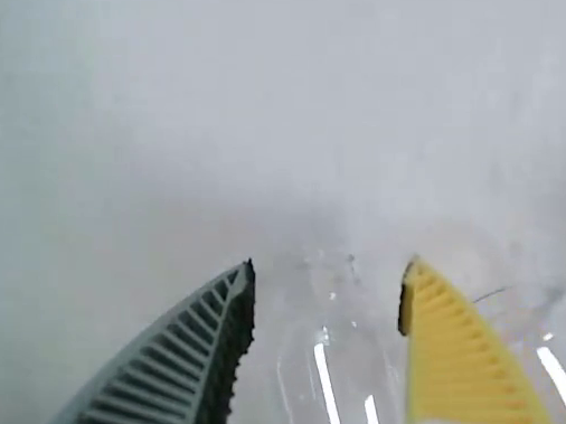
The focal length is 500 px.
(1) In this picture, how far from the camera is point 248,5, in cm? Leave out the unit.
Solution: 15.4
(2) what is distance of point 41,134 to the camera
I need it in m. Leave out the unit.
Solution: 0.163
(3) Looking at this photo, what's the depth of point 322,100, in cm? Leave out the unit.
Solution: 15.2
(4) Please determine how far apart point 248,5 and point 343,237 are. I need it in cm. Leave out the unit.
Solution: 7.7
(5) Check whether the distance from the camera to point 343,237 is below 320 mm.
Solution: Yes
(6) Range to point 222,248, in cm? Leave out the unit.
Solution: 15.8
